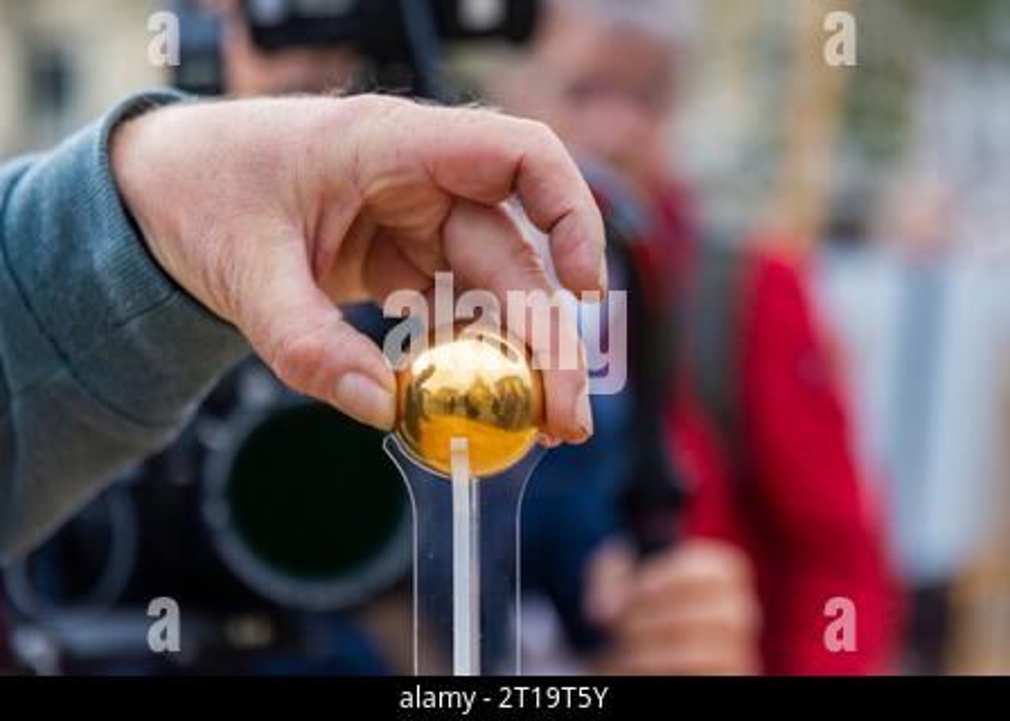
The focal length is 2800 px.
> What's the camera depth reading for the gold reflective ball?
74.3 centimeters
> How far into the scene is the spot at 361,372, counting from the camera?
75.7 centimeters
> Tell me the distance between the camera and the spot at 224,257.
80.9 centimeters
